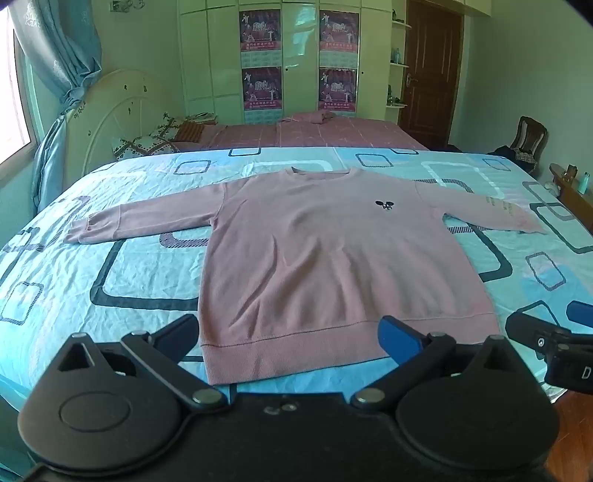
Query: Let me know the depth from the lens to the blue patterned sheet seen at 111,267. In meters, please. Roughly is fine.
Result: roughly 0.44 meters
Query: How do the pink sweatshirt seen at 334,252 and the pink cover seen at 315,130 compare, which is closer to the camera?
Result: the pink sweatshirt
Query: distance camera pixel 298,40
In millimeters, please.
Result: roughly 2059 millimeters
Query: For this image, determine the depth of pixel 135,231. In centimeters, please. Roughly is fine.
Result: roughly 52 centimeters
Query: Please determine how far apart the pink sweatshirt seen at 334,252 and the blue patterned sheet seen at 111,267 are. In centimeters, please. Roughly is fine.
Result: roughly 41 centimeters
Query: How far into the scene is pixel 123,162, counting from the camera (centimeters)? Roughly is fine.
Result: roughly 84 centimeters
